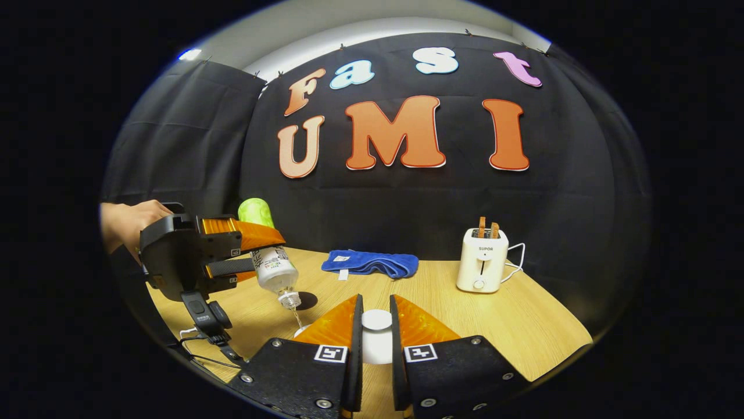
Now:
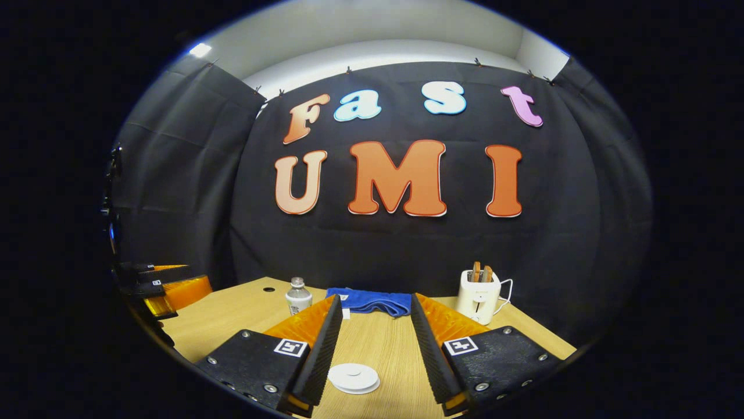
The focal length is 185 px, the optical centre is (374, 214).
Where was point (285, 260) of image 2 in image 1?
[290, 224]
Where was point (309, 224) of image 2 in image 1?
[311, 186]
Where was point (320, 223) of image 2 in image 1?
[321, 184]
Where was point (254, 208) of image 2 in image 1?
[260, 179]
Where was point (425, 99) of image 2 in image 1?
[417, 62]
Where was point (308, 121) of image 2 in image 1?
[306, 93]
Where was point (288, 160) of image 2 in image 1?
[289, 129]
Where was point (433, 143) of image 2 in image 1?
[426, 98]
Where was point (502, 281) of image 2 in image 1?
[512, 245]
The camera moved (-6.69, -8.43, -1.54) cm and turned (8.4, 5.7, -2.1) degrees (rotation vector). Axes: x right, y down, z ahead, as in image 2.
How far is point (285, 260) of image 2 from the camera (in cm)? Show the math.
Match in image 1: (290, 224)
Lens distortion: too large to triangulate
Depth by eye ≈ 77.2 cm
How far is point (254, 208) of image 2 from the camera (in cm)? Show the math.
Match in image 1: (260, 179)
Lens distortion: too large to triangulate
Depth by eye ≈ 84.0 cm
